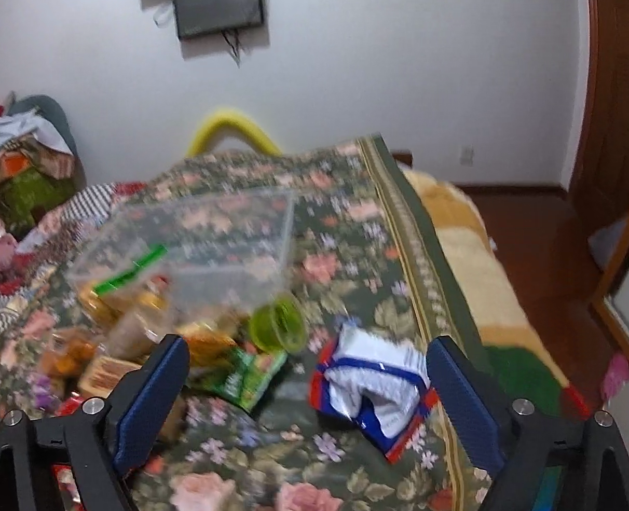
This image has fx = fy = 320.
### Is the wooden floor located at <539, 244> farther from the camera than the bedspread located at <264, 483>, or is it the other way around?
My answer is the wooden floor.

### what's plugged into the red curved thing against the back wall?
The curved thing by the back wall is yellow, not red, and nothing visible is plugged into it.

### What depth does the camera see the white-and-blue packet located at <373, 384> at?
Looks like 8.0 inches.

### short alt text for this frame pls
Gripper over snack packets on a bed

### From the camera, how far is the green jelly cup located at <279, 322>?
10.2 inches, roughly.

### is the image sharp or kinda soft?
It's fairly soft and blurry overall.

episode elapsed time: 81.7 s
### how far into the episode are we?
We're 81.7 s into the episode.

